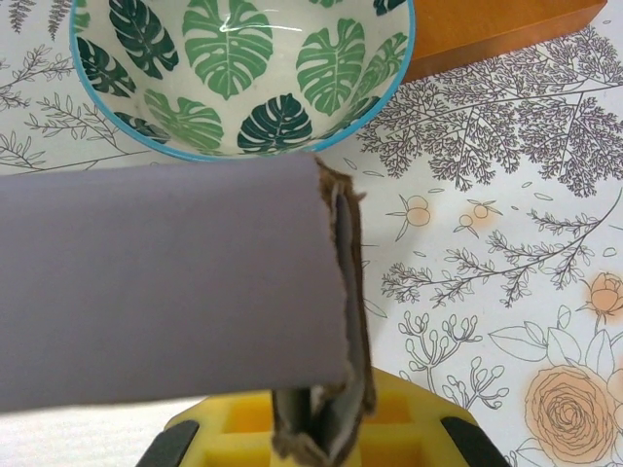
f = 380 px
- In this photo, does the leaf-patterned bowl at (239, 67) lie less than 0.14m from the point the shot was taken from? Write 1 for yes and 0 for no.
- 0
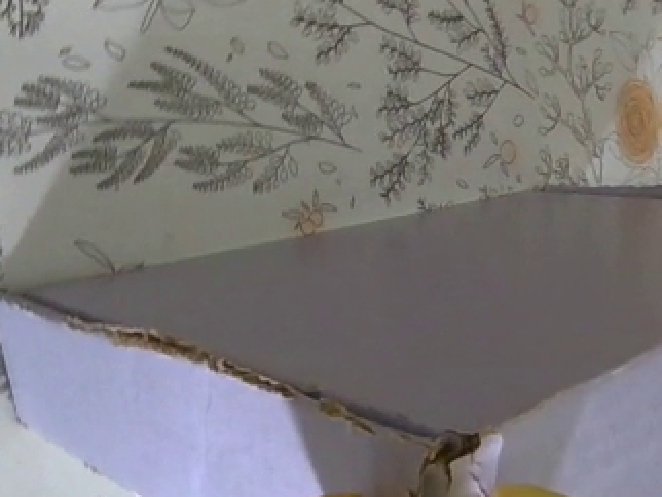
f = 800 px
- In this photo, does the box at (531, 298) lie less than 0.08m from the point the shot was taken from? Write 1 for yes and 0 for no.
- 0
